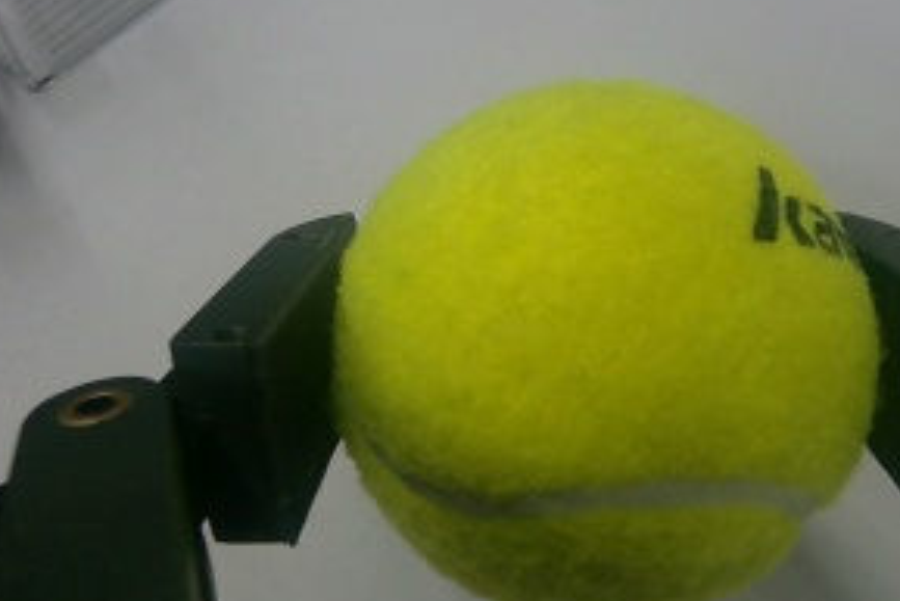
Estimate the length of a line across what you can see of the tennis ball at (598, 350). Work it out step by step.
Actual span ≈ 6.0 cm
Edges: (337, 350), (876, 350)
Span in the image = 876 - 337 = 539 px
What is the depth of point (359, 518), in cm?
16.2
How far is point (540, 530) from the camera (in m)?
0.07
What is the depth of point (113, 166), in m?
0.25
